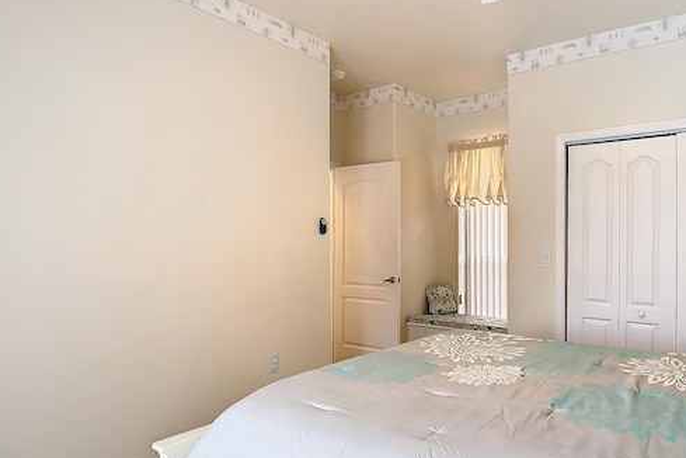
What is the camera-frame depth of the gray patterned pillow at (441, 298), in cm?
459.8
